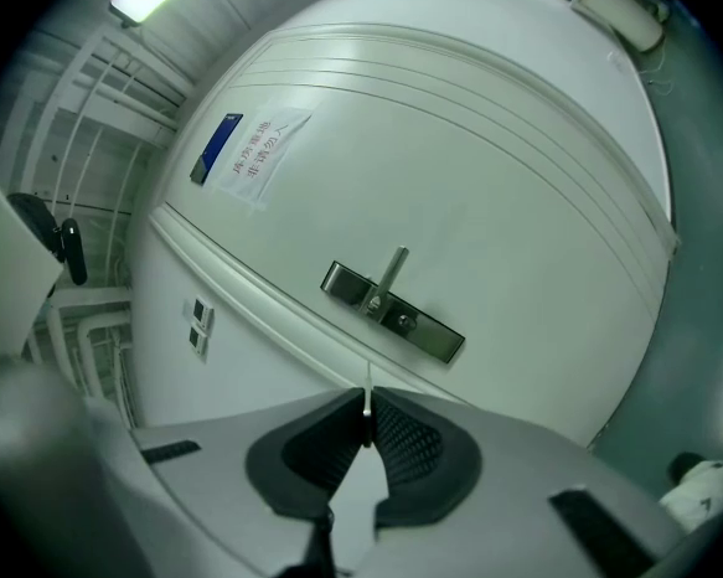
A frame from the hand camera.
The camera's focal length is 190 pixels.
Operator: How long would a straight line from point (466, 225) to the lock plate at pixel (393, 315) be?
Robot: 10 inches
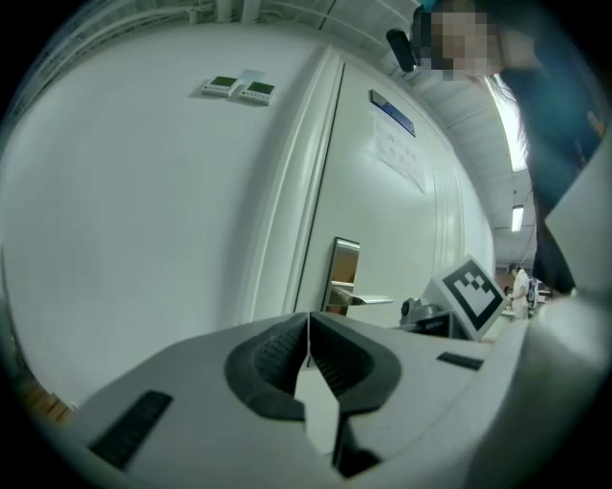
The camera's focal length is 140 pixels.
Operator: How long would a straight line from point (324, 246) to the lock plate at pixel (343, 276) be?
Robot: 3 inches
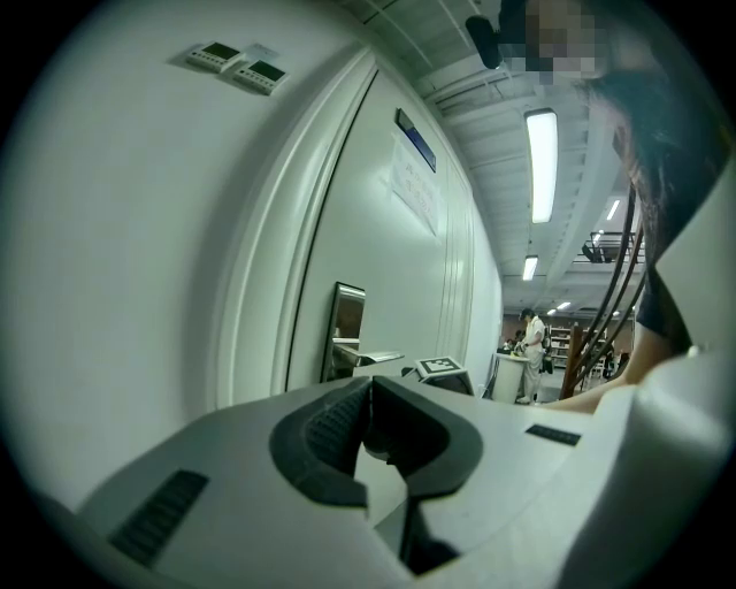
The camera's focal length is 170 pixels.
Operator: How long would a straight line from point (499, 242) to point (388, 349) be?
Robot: 115 inches
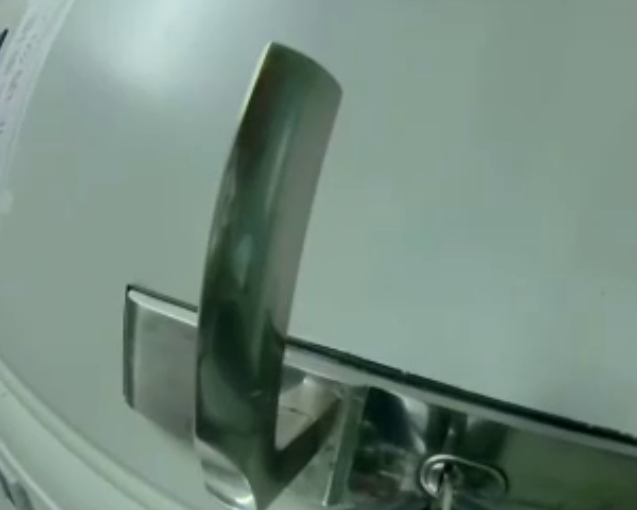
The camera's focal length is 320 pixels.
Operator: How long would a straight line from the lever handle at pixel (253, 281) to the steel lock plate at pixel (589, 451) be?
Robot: 5 inches
